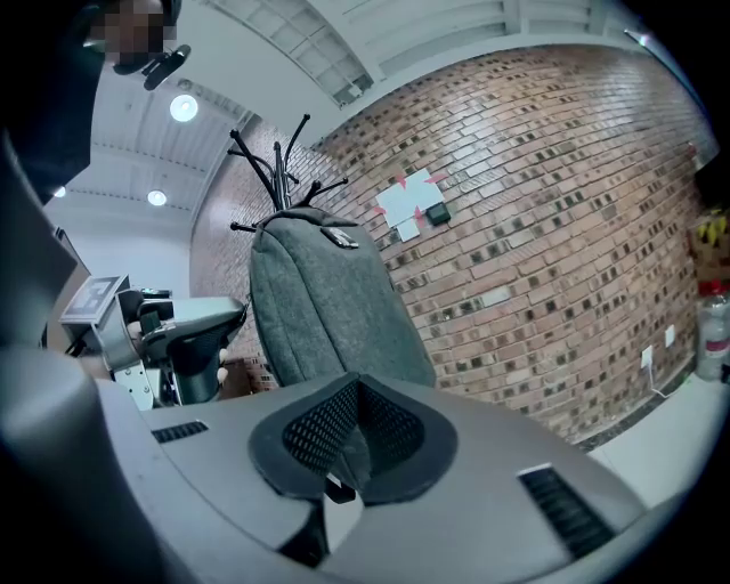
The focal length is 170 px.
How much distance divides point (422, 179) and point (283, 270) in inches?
34.85

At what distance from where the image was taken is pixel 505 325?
59.8 cm

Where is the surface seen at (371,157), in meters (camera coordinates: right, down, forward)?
(0.049, -0.810, 0.916)

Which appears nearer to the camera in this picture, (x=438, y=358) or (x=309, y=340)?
(x=309, y=340)

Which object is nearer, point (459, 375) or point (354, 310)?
point (354, 310)

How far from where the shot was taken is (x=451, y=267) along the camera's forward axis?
0.718m

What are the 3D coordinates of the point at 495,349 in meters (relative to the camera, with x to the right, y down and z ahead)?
(0.571, 0.263, 0.614)

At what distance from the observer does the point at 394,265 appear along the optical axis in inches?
33.48

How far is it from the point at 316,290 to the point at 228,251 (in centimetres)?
250.5

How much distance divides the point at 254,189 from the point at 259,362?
74.43 inches

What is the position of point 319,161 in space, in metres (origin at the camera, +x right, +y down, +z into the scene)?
(-0.334, -0.982, 1.130)

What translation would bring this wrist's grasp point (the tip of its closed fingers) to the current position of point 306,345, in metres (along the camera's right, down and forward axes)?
(-0.053, 0.006, 0.065)

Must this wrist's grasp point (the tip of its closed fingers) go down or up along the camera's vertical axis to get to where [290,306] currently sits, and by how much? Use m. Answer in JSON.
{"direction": "up", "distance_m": 0.034}

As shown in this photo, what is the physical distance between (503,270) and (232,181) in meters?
3.508

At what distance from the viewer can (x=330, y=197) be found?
1063 millimetres

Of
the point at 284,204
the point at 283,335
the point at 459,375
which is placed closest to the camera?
the point at 283,335

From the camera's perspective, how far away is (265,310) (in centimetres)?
18.0

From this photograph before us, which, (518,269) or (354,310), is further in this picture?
(518,269)

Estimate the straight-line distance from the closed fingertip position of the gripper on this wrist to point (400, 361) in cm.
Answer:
15.0

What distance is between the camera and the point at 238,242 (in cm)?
175.7

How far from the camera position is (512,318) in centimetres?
58.6

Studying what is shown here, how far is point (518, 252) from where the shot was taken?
0.575 metres

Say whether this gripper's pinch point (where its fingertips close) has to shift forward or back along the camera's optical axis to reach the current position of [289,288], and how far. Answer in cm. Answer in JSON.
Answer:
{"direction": "forward", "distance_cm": 8.2}

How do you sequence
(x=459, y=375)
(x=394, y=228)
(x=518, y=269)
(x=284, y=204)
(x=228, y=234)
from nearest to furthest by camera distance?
(x=284, y=204) < (x=518, y=269) < (x=459, y=375) < (x=394, y=228) < (x=228, y=234)

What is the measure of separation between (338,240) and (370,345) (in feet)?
0.563

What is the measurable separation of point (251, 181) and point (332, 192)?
151.6cm

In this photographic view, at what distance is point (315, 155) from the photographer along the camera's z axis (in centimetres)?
116.1
